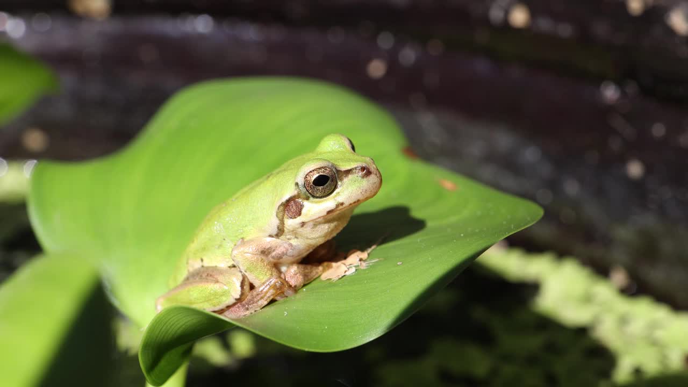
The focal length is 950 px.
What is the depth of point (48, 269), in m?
0.13
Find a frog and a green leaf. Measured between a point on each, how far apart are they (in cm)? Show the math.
Frog: pixel (273, 233), depth ≈ 11.6 cm
Green leaf: pixel (238, 153), depth ≈ 13.1 cm
Offset in the image plane ≈ 1.2 cm
Depth offset = 13.1 - 11.6 = 1.5 cm
Distance = √(offset in the image plane² + depth offset²) = √(1.2² + 1.5²) = 1.9 cm
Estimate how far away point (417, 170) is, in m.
0.12
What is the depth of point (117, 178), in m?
0.14
